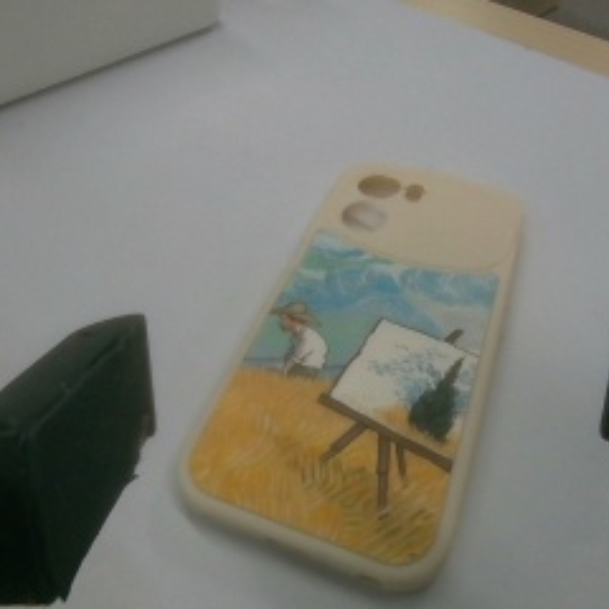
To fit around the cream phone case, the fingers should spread 7.8cm.
